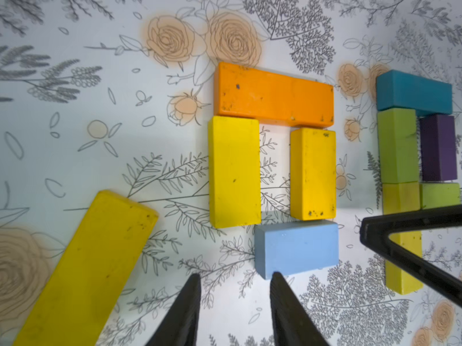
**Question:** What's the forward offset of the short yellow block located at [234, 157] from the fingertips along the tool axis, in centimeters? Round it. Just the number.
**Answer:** 4

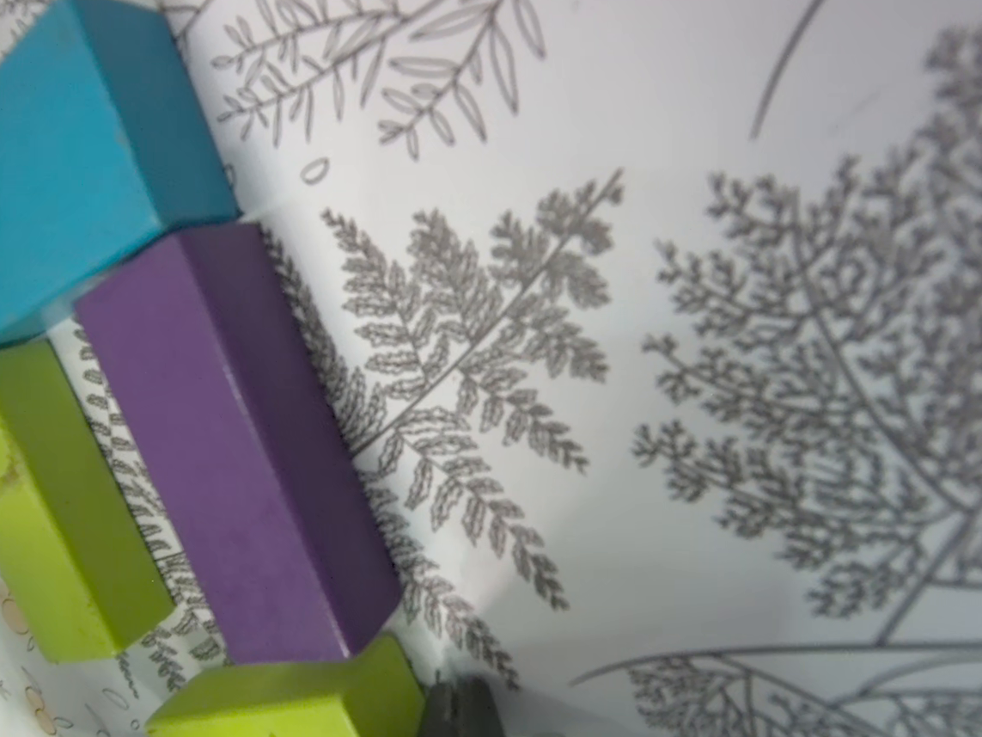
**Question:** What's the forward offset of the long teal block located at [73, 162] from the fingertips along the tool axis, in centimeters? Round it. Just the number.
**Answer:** 2

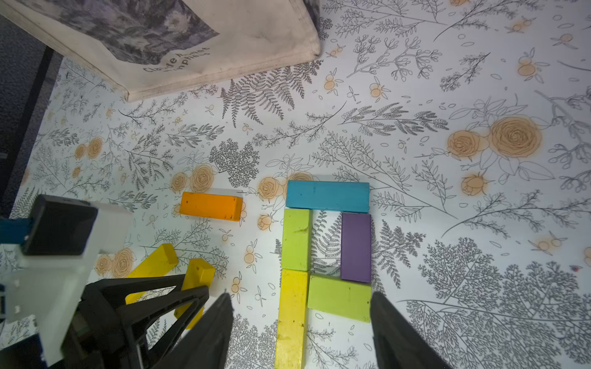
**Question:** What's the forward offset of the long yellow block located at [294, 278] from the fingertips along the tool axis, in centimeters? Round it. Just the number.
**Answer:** 9

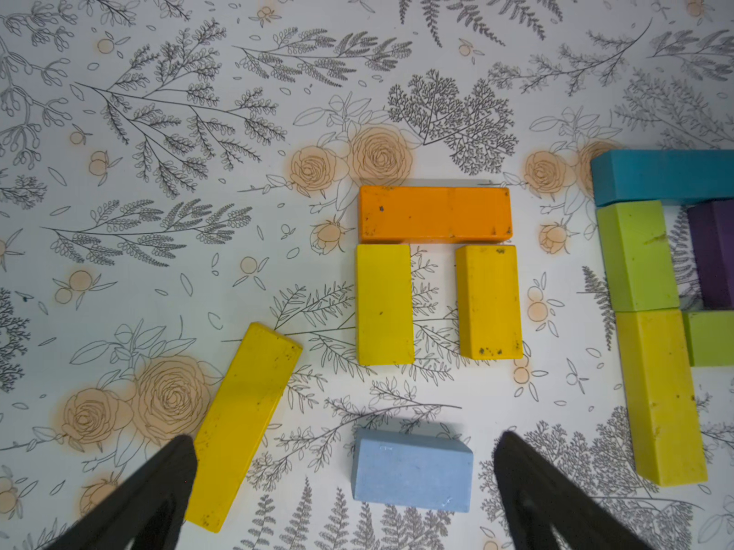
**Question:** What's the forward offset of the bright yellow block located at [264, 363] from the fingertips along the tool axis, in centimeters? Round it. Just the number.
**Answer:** 6

